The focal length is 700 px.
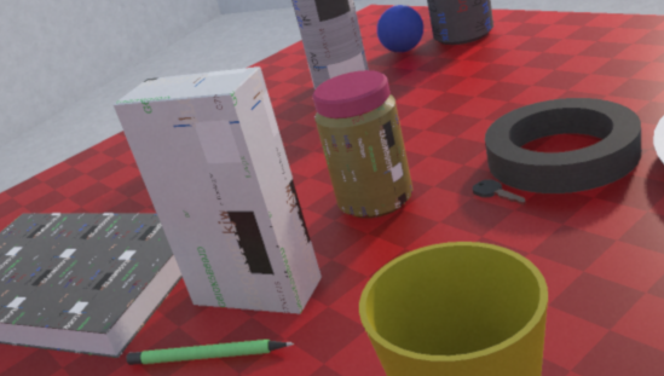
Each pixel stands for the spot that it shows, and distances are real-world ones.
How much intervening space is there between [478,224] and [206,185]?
202mm

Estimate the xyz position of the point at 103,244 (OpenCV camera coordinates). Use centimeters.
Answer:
(-19.0, 4.7, 56.8)

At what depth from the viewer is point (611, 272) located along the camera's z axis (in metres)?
0.441

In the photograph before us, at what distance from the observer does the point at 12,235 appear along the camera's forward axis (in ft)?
2.046

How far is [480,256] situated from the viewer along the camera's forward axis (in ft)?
1.140

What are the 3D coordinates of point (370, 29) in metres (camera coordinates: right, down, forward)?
(0.053, -0.221, 0.983)

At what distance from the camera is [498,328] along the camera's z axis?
1.173 feet

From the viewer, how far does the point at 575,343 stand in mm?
396

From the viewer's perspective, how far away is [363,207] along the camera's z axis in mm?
544

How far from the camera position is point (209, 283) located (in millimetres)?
486

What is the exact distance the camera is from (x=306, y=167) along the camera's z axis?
658 millimetres

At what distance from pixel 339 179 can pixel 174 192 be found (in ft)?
0.465

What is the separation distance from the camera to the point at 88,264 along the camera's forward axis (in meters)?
0.546

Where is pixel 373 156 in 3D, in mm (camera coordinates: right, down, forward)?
(30, -23, 522)

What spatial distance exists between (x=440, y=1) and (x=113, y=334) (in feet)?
1.799
